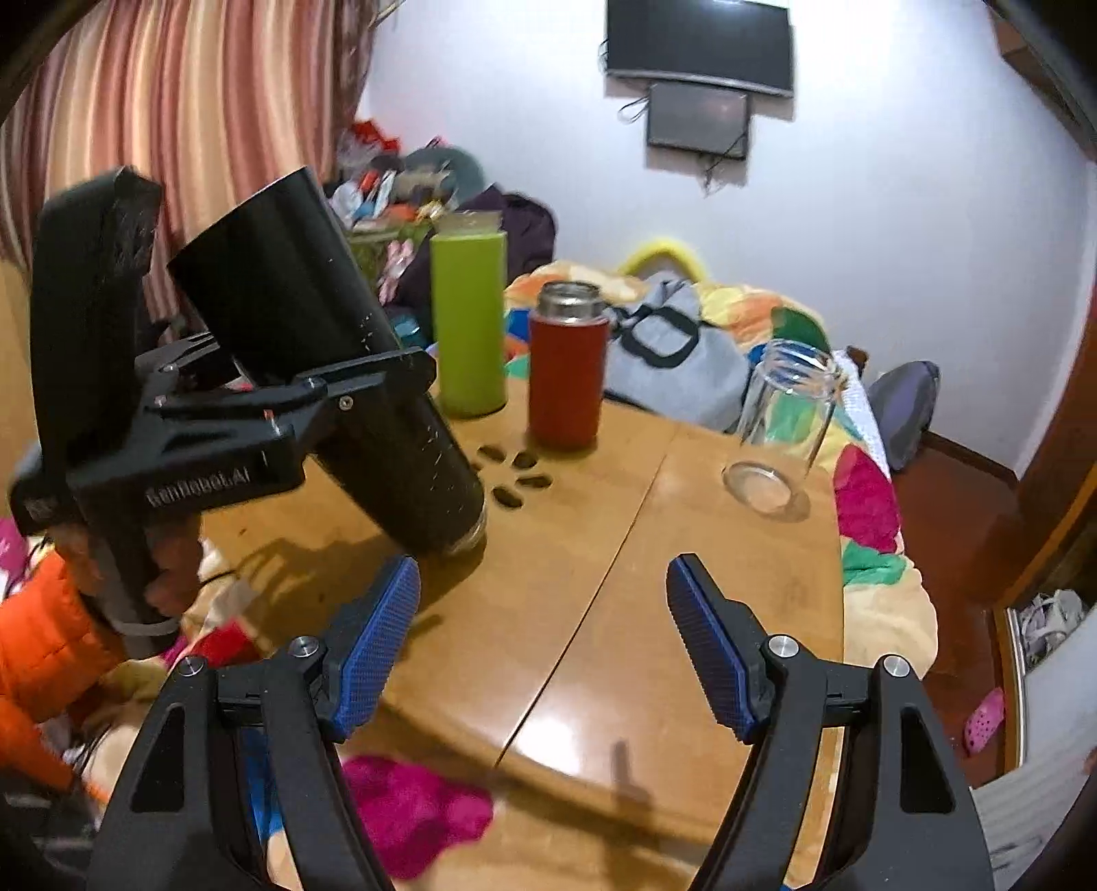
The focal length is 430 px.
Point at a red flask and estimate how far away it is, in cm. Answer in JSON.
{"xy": [570, 363], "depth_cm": 30.0}
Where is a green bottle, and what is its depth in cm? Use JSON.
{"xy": [470, 322], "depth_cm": 33.8}
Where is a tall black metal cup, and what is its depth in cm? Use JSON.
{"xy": [330, 356], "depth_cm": 13.0}
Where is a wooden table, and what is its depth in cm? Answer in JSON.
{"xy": [618, 548], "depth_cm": 25.7}
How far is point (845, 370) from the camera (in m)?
0.893
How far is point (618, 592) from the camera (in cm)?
23.0
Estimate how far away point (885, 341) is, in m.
1.295
